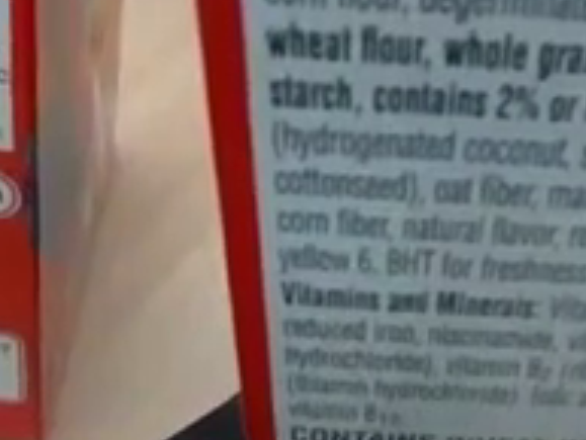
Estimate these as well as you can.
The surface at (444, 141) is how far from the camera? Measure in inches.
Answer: 2 inches or so.
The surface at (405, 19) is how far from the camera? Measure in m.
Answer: The surface at (405, 19) sits about 0.05 meters away.
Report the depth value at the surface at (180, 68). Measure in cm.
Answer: Its depth is about 22 centimeters.
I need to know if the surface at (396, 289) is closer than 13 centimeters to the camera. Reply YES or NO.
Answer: YES
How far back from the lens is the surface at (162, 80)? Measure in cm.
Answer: Looks like 21 centimeters.
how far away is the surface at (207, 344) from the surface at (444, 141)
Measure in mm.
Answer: Approximately 117 millimeters.
